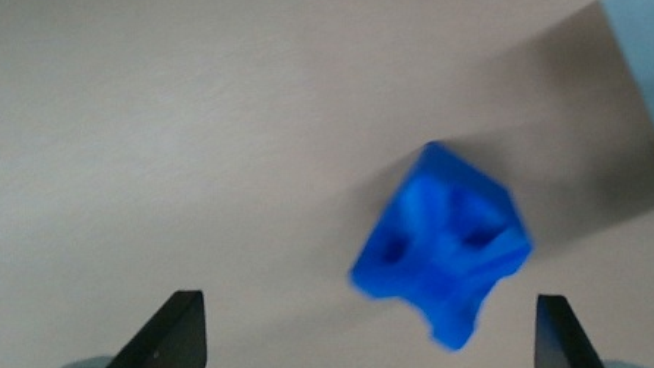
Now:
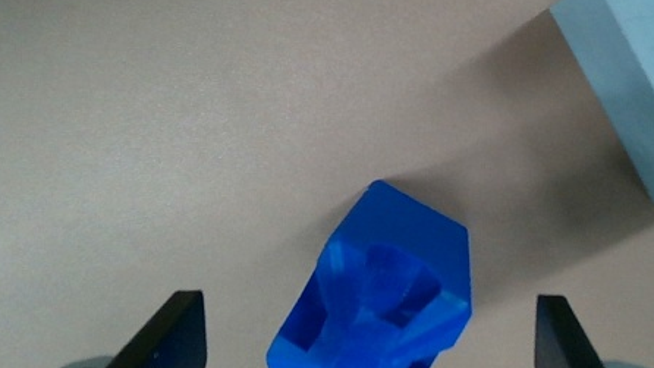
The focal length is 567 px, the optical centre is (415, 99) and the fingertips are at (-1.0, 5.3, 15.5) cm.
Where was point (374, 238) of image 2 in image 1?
[448, 180]
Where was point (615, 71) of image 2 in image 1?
out of view
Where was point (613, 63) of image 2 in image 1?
out of view
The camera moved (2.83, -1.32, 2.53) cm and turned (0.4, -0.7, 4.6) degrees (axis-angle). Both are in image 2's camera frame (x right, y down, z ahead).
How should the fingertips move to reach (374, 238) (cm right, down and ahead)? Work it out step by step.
In image 1: (448, 180)
Lens distortion: small
Without the rotation = (448, 180) rotated by (-0.4, 0.7, -4.6) degrees = (462, 181)
Shift in x = 462 - 374 = 88 px
Pixels from centre = 462 - 415 = 47 px
Depth = (focal length * move right - pixels from centre * move ahead) / shift = (567 * 2.83 - 47 * 2.53) / 88 = (1604.61 - 118.91) / 88 = 1485.7 / 88 = 16.9 cm
Right of the camera = (x - centre x) * depth / focal length = (374 - 415) * 16.9 / 567 = -1.2 cm
Down from the camera = (y - centre y) * depth / focal length = (238 - 99) * 16.9 / 567 = 4.1 cm
From the fingertips = (right, down, depth) - fingertips = (-1.2, 4.1, 16.9) - (-1.0, 5.3, 15.5) = (-0.2, -1.2, 1.4) cm
Between the fingers? maybe
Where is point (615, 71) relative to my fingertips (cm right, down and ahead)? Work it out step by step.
In image 1: out of view, so can't triangulate
Depth: about 18.0 cm
Right of the camera = (x - centre x) * depth / focal length = (615 - 415) * 18.0 / 567 = 6.3 cm
Down from the camera = (y - centre y) * depth / focal length = (71 - 99) * 18.0 / 567 = -0.9 cm
From the fingertips = (right, down, depth) - fingertips = (6.3, -0.9, 18.0) - (-1.0, 5.3, 15.5) = (7.3, -6.2, 2.5) cm
Between the fingers? no
